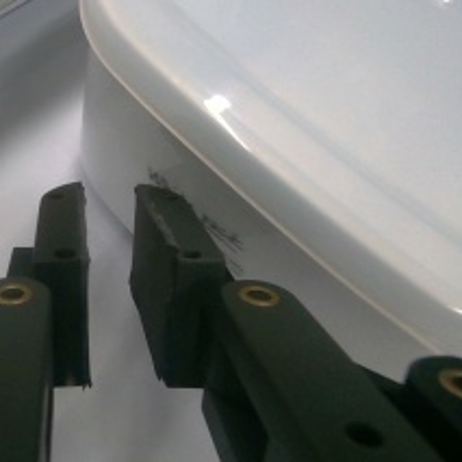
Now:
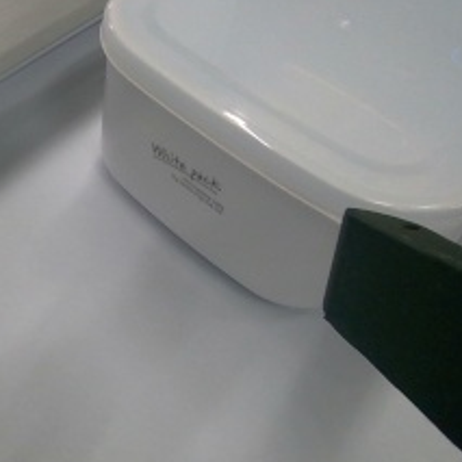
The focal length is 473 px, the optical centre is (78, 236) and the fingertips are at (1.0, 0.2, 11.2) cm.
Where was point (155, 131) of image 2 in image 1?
[152, 153]
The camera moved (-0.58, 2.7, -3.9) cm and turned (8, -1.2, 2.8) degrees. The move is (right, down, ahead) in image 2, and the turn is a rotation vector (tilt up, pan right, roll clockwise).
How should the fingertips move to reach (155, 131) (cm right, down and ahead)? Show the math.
In image 1: (152, 153)
Lens distortion: small
With the camera's turn undone = (152, 153) rotated by (-8, 1.2, -2.8) degrees = (159, 216)
Parallax in y = 216 − 131 = 85 px
Pixels from centre = 216 − 236 = -20 px
Depth = (focal length × move down − pixels from centre × move ahead) / parallax = (473 × 2.7 − (-20) × (-3.9)) / 85 = (1277.1 − 78) / 85 = 1199.1 / 85 = 14.1 cm
Right of the camera = (x − centre x) × depth / focal length = (155 − 78) × 14.1 / 473 = 2.3 cm
Down from the camera = (y − centre y) × depth / focal length = (131 − 236) × 14.1 / 473 = -3.1 cm
From the fingertips = (right, down, depth) − fingertips = (2.3, -3.1, 14.1) − (1.0, 0.2, 11.2) = (1.3, -3.3, 2.9) cm
If I closed now, would that point be between the fingertips? no
